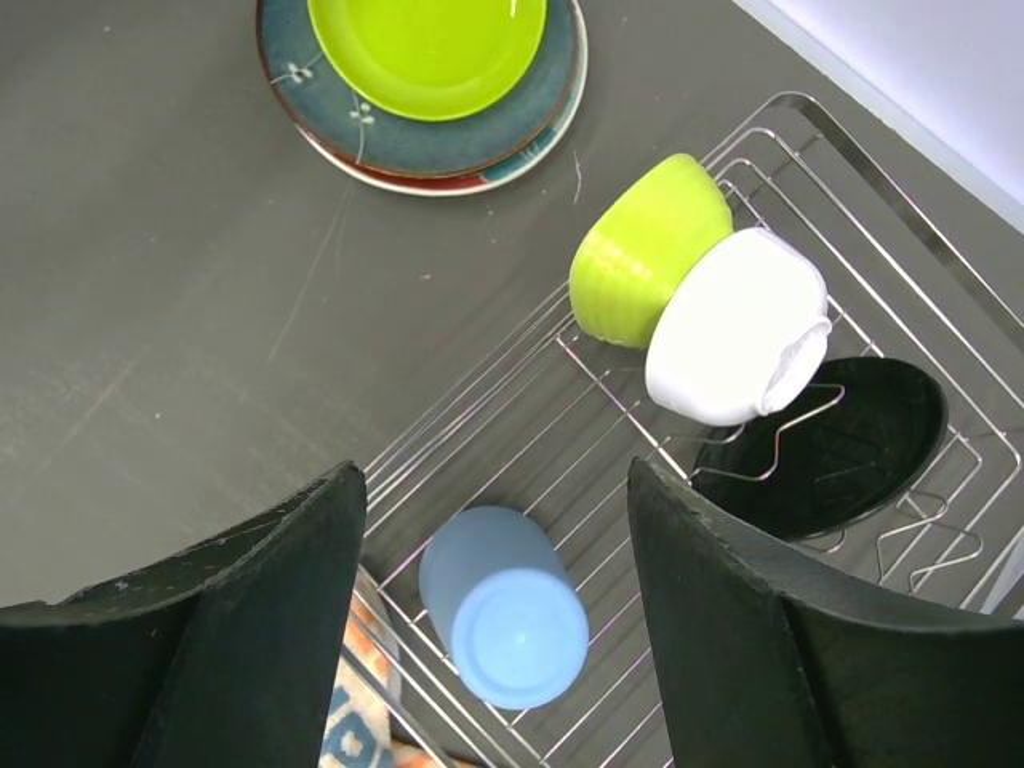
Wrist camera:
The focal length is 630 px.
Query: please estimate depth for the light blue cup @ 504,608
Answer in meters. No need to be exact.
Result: About 0.27 m
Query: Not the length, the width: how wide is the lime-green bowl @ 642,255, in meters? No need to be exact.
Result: About 0.05 m
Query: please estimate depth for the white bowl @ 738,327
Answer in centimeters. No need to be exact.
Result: About 30 cm
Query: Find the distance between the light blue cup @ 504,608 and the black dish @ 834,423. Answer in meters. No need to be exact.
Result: About 0.24 m
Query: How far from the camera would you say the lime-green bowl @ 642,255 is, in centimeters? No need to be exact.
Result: About 31 cm
